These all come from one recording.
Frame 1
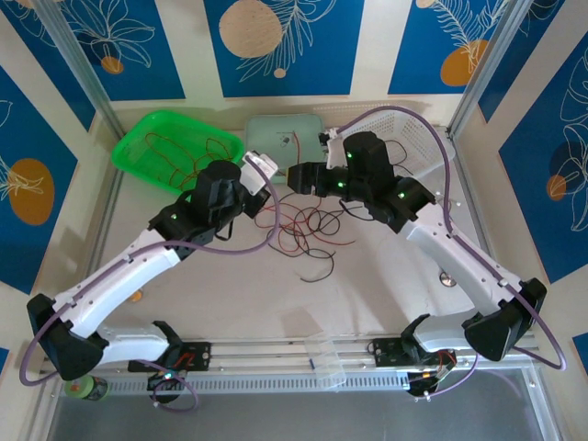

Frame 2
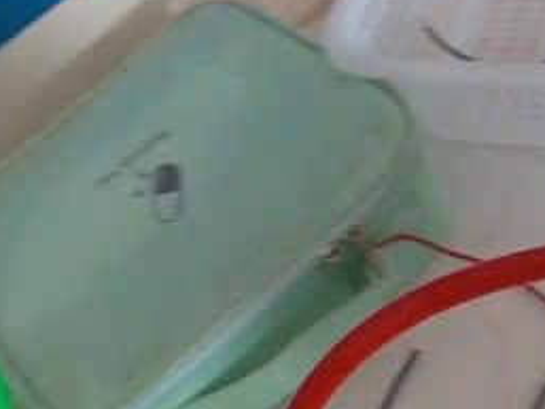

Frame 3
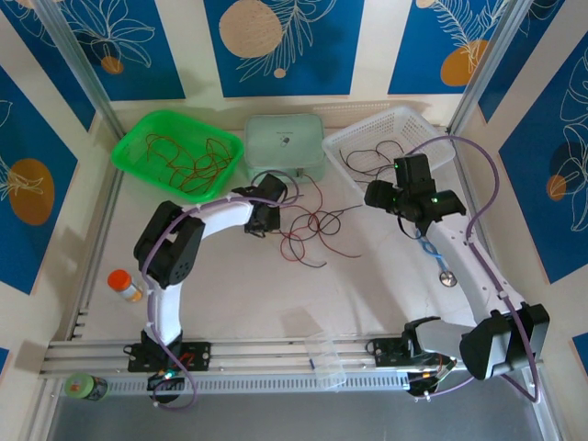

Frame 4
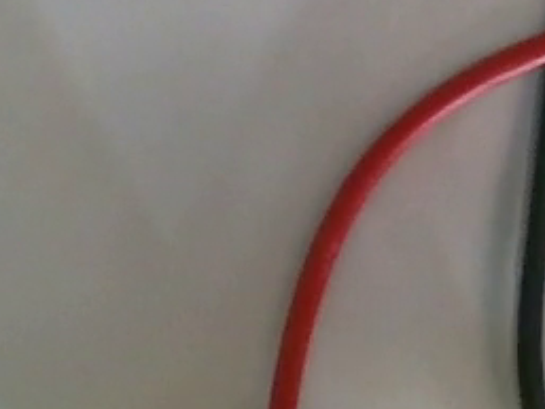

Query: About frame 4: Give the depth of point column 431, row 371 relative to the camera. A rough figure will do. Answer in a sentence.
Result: Point column 431, row 371 has a depth from the camera of 9 centimeters.
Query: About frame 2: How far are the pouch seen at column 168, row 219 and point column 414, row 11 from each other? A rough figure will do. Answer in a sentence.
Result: In the real scene, the pouch seen at column 168, row 219 and point column 414, row 11 are separated by 21 centimeters, point to point.
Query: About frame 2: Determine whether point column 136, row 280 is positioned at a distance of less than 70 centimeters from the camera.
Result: Yep
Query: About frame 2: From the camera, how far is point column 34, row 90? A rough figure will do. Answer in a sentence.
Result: Relative to the camera, point column 34, row 90 sits at a depth of 57 centimeters.
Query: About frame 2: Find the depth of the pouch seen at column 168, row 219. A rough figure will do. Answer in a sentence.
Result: The camera is separated from the pouch seen at column 168, row 219 by 45 centimeters.
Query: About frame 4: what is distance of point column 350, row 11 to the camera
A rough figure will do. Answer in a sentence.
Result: Seen from the camera, point column 350, row 11 lies at a depth of 9 centimeters.
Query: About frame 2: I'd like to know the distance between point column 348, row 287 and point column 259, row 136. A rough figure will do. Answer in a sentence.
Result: A string stretched from point column 348, row 287 to point column 259, row 136 would measure 10 centimeters.
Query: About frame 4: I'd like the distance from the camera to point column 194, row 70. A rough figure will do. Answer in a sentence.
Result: Measured from the camera, point column 194, row 70 is 9 centimeters away.
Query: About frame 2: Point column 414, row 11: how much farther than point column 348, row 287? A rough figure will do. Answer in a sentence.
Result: The camera's distance to point column 414, row 11 is greater than its distance to point column 348, row 287 by 11 centimeters.
